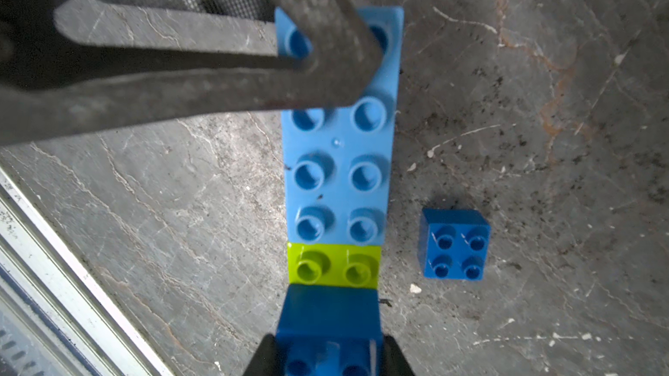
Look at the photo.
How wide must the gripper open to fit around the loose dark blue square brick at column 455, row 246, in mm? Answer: Probably around 34 millimeters.
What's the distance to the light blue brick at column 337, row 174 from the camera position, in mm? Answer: Depth: 88 millimeters.
